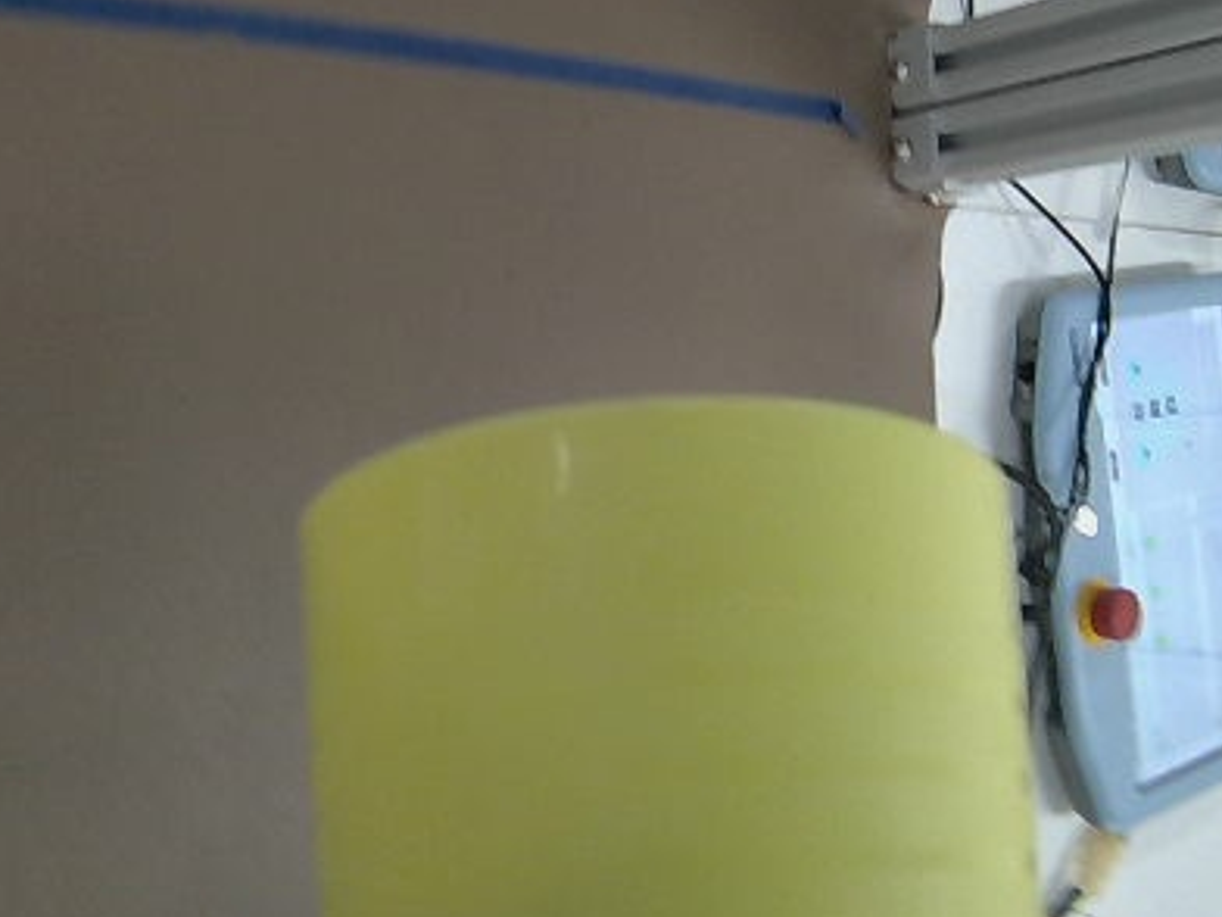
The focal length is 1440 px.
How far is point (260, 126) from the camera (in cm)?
42.4
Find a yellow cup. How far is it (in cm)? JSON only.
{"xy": [678, 790], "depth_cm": 10.9}
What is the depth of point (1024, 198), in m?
0.806
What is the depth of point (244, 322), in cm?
41.7
